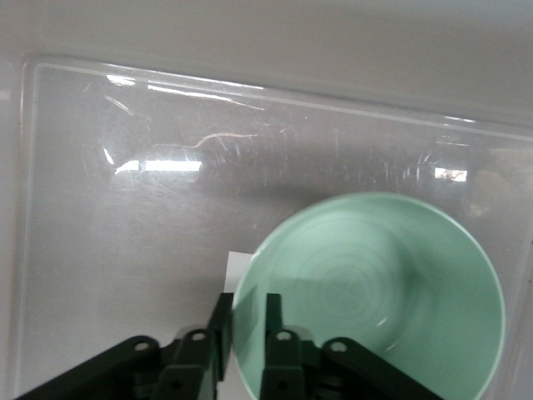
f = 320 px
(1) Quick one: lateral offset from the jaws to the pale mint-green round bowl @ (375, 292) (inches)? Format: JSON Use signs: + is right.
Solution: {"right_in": 3}
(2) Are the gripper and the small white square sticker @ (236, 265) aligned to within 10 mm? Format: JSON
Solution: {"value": false}
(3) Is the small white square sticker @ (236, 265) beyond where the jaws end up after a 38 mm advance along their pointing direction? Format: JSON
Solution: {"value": false}
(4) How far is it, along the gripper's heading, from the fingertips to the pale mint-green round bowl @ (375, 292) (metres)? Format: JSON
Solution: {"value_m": 0.02}
